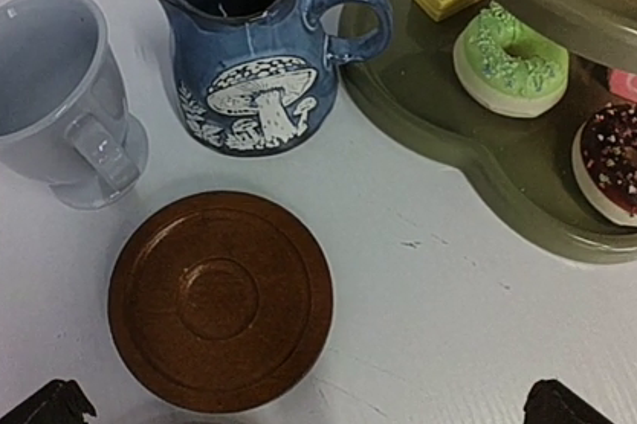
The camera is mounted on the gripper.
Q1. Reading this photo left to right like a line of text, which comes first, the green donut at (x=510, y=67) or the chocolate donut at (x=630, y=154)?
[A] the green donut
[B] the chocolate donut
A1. A

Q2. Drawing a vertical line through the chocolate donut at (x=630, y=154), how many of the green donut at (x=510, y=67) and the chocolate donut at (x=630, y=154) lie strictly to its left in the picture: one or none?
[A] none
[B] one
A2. B

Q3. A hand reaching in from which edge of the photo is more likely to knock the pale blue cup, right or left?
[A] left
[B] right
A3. A

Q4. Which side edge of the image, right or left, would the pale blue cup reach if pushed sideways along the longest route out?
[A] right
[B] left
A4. A

